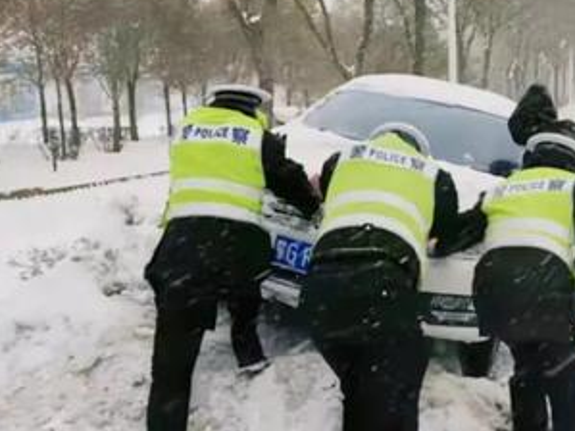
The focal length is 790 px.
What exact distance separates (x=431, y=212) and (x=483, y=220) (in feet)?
1.19

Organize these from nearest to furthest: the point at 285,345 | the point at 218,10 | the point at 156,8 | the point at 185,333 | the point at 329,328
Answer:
the point at 329,328 < the point at 185,333 < the point at 285,345 < the point at 156,8 < the point at 218,10

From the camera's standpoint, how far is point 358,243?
3.30 metres

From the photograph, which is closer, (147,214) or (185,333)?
(185,333)

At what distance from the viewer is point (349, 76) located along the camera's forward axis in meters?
20.2

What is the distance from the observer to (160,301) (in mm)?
3829

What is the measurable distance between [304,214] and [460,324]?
998 millimetres

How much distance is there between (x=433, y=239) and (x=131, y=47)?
28.0 meters

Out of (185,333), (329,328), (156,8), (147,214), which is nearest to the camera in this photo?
(329,328)

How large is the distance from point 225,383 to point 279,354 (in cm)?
39

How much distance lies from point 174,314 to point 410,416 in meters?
1.23

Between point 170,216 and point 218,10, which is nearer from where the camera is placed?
point 170,216

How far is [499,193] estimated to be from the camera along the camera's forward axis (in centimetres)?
356

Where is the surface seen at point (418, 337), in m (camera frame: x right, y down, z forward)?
(0.54, 0.51, 3.24)

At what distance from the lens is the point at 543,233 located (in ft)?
10.9

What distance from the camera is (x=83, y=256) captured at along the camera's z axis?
5.90 metres

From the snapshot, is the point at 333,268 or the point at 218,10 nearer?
the point at 333,268

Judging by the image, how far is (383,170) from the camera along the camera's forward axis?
342cm

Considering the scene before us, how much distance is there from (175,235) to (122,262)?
2.05 meters

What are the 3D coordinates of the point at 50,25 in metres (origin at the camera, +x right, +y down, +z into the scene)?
(-7.35, -5.94, 27.35)

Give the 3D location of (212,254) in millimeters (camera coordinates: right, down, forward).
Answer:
(-339, 187, 3781)

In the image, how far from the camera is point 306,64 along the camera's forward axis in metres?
40.2

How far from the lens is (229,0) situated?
57.4 ft
